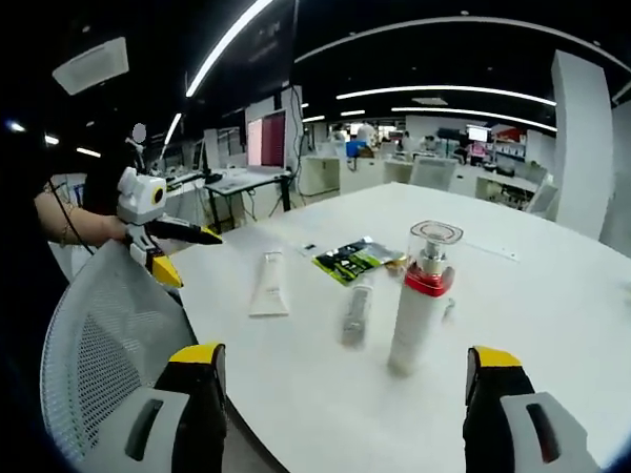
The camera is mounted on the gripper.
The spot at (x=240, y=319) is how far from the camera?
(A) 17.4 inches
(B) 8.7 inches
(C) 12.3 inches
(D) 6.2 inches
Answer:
(C)
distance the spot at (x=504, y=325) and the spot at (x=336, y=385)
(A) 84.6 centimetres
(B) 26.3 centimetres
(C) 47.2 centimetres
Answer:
(B)
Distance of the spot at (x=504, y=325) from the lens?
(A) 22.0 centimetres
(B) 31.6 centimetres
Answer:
(A)
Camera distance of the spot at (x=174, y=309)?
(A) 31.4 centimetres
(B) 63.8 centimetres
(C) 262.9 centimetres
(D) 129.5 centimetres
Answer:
(A)
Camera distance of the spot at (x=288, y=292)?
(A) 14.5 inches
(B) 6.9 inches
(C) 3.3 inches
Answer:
(A)
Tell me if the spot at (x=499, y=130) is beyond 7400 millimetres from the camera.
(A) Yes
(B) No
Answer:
(B)
